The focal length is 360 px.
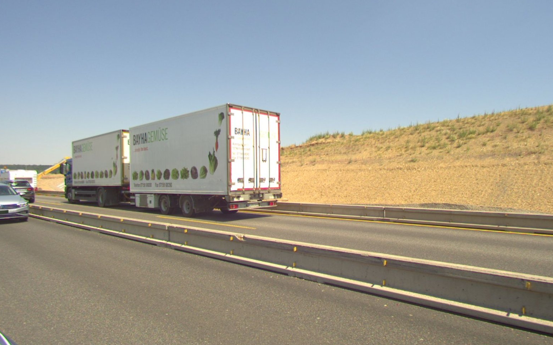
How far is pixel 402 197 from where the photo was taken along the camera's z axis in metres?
35.4

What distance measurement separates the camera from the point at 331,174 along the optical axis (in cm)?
4666

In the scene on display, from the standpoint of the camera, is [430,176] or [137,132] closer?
[137,132]

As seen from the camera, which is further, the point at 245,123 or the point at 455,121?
the point at 455,121

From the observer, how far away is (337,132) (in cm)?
7141

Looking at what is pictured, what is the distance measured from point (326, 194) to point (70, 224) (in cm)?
3289

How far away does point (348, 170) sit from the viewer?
4542 cm

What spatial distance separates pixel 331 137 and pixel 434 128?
79.5ft

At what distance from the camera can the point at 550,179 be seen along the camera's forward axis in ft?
94.6

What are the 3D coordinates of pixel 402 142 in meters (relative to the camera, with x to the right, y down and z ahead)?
(18.50, -4.20, 51.15)

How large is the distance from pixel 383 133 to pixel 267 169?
155 ft

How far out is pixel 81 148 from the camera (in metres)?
22.5

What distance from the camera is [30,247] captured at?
8.46 meters

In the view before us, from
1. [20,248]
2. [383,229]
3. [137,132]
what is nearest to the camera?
[20,248]

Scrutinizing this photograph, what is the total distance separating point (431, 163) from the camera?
127 feet

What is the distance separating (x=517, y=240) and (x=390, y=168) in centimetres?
3435

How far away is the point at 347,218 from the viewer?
12946 mm

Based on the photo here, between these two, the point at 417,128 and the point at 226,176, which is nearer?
the point at 226,176

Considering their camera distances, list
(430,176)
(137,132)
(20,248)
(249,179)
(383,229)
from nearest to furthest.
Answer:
(20,248), (383,229), (249,179), (137,132), (430,176)

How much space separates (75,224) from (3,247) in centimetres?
345

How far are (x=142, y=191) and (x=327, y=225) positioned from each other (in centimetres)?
958

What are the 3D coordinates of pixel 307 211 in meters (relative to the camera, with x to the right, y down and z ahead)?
(1.26, 1.53, 14.38)

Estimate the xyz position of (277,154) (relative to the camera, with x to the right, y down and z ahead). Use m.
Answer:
(0.04, -0.64, 12.98)
